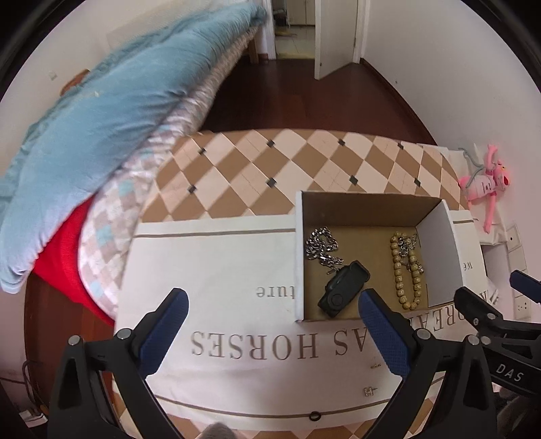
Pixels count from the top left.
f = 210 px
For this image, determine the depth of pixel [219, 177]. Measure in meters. 0.302m
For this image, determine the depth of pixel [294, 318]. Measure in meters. 0.210m
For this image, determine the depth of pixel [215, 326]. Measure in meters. 0.211m
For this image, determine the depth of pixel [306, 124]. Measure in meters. 1.009m
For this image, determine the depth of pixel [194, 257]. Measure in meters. 0.249m
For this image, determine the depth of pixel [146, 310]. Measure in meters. 0.220m
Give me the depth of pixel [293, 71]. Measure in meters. 1.361m
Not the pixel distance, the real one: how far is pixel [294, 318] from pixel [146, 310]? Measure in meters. 0.188m
